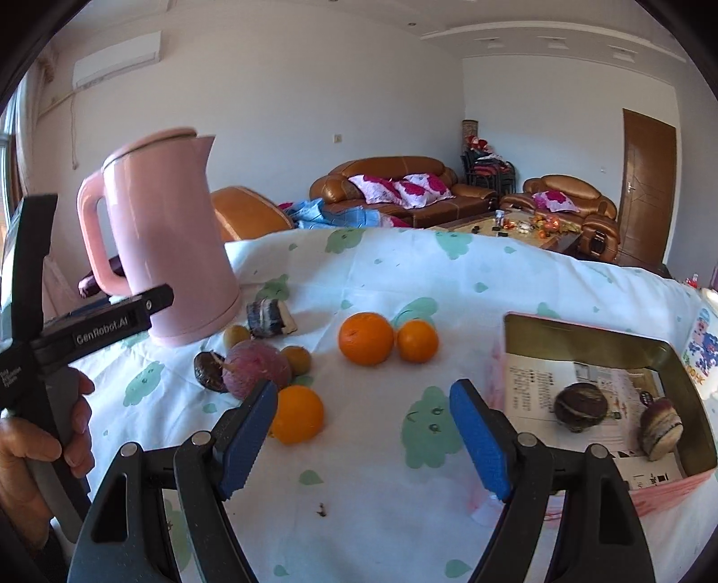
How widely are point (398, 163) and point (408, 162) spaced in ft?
0.563

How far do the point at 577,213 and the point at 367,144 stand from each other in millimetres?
2629

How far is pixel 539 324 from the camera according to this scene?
0.191 meters

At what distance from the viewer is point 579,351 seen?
0.188 m

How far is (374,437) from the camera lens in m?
0.169

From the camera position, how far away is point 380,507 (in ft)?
0.411

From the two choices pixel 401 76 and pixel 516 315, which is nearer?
pixel 516 315

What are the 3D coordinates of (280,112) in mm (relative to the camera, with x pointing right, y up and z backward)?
(-760, 1824, -2005)

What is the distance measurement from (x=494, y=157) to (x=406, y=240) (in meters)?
4.038

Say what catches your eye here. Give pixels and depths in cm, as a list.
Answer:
- cloud-print tablecloth (382,493): 13.4 cm

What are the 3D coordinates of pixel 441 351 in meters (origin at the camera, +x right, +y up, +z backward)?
(0.070, -0.038, -0.234)

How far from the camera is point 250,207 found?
3.788ft

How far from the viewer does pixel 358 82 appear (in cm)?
230.3

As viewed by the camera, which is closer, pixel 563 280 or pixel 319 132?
pixel 563 280

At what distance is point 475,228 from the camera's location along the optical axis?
5.188ft

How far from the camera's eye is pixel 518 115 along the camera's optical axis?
112.59 inches

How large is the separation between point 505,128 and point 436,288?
14.756ft

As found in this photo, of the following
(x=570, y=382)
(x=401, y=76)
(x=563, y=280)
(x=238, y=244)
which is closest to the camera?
(x=570, y=382)
